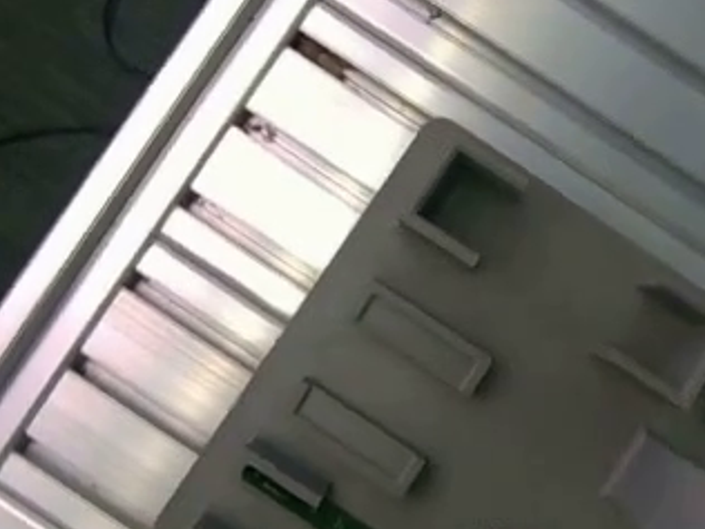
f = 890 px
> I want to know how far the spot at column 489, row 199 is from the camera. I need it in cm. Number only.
35.3
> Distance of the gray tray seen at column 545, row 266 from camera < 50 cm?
Yes.
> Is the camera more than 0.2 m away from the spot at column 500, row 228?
Yes.
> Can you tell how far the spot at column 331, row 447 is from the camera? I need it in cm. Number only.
34.5
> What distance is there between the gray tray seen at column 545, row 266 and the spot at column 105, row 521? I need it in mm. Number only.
205
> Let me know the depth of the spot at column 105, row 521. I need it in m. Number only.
0.371
